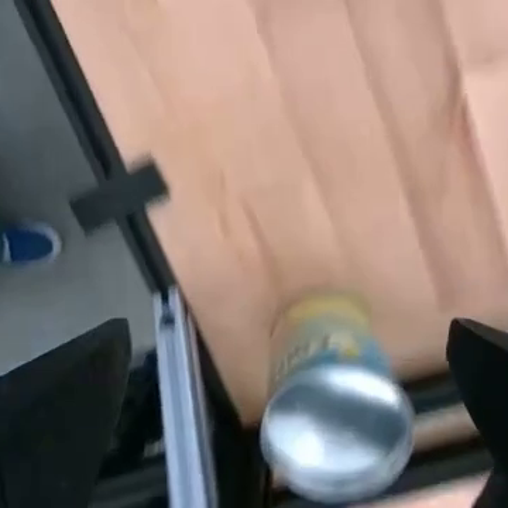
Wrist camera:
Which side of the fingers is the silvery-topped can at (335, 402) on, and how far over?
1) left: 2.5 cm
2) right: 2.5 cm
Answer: 2) right: 2.5 cm
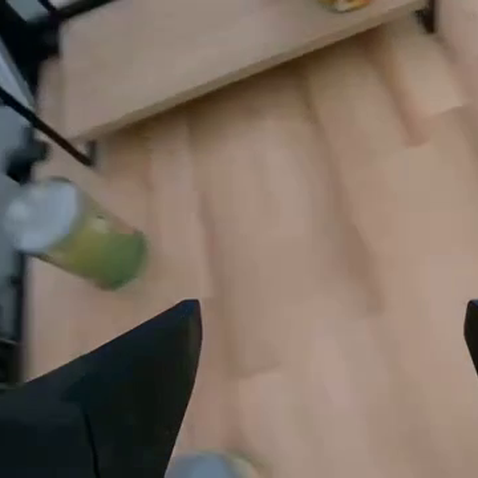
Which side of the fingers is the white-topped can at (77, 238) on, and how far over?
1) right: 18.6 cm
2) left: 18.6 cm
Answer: 2) left: 18.6 cm
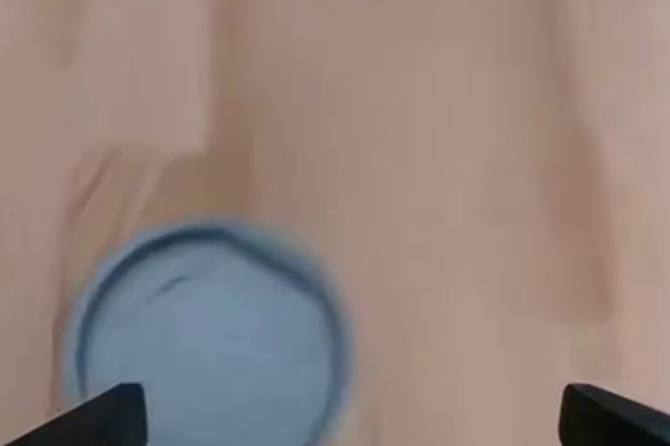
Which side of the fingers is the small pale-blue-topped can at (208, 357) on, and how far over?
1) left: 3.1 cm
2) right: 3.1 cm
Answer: 1) left: 3.1 cm
